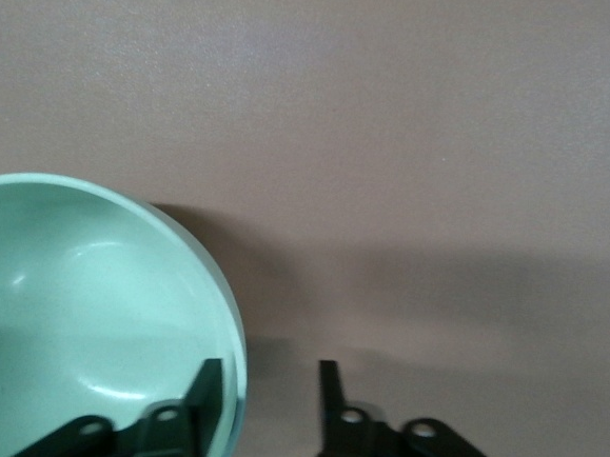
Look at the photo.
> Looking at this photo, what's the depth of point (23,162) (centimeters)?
18.4
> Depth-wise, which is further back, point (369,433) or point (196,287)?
point (196,287)
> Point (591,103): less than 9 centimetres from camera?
no
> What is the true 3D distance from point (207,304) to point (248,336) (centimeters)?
2.6
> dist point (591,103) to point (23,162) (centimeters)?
24.8
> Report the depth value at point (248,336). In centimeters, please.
19.0
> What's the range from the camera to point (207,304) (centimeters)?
17.9
